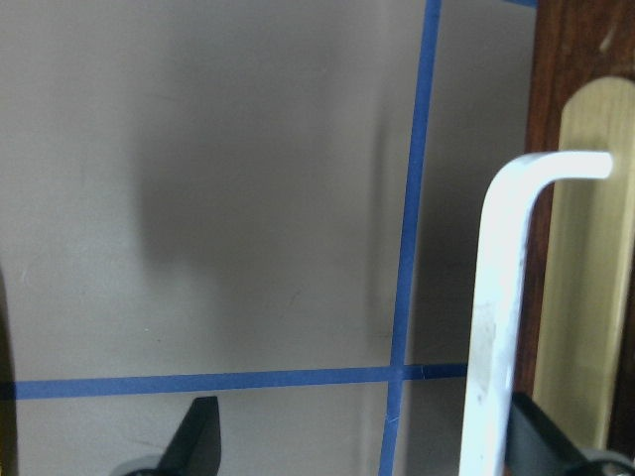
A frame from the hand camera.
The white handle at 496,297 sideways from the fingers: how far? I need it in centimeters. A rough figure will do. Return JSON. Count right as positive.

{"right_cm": 4}

